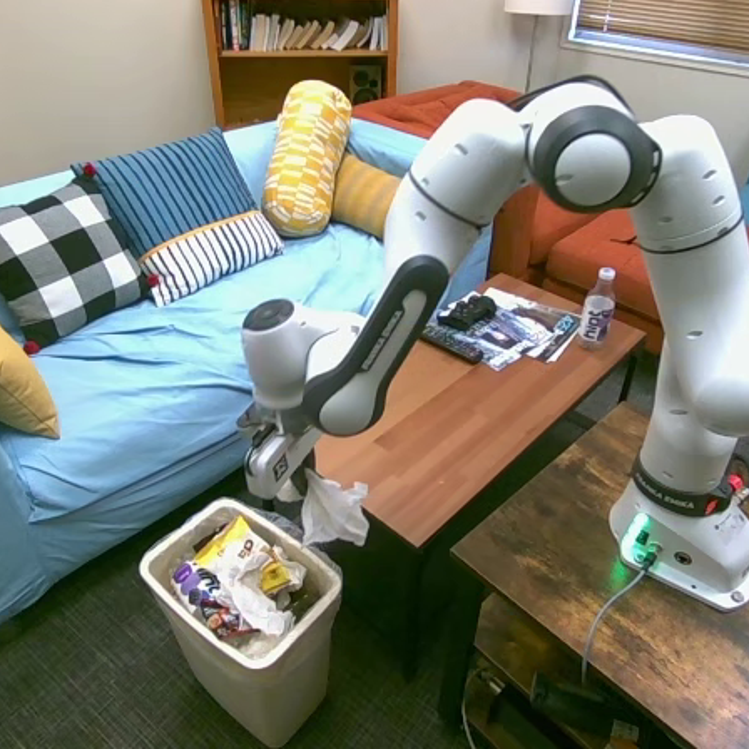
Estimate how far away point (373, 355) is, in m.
0.762
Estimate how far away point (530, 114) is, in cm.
70.7
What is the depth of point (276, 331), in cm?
82.3
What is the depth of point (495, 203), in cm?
74.2
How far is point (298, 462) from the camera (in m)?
0.961
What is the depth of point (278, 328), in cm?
82.1
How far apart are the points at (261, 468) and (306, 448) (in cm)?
9.4
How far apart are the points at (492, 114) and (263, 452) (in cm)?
51.5
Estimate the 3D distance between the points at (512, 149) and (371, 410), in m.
0.335
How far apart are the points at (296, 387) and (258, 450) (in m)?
0.102
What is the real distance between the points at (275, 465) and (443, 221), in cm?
40.9
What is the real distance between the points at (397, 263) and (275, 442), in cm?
32.5
